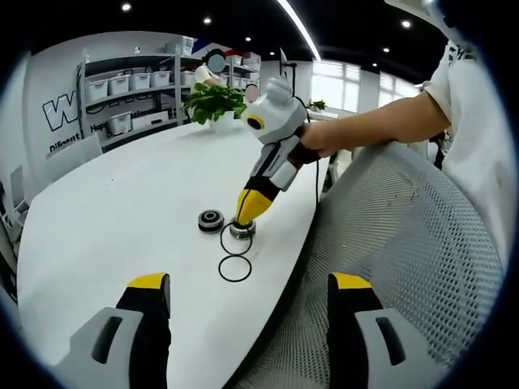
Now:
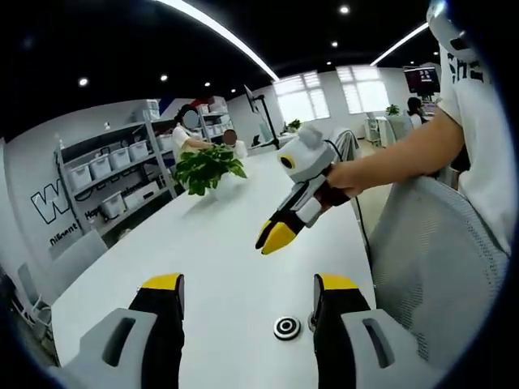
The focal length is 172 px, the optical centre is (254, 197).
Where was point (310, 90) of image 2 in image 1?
[348, 81]
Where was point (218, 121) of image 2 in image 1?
[247, 76]
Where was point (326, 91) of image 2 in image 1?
[362, 88]
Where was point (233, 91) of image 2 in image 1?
[271, 53]
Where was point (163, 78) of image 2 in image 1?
[206, 21]
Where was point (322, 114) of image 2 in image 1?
[350, 107]
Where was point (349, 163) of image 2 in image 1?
moved
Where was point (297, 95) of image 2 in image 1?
[332, 80]
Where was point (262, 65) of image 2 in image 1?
[308, 40]
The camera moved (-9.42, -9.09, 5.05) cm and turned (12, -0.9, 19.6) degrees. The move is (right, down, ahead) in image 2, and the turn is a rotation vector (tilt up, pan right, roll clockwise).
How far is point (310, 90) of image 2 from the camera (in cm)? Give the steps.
Match in image 1: (348, 81)
Lens distortion: too large to triangulate
Depth ≈ 473.8 cm
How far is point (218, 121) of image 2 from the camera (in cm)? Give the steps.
Match in image 1: (247, 76)
Lens distortion: too large to triangulate
Depth ≈ 446.5 cm
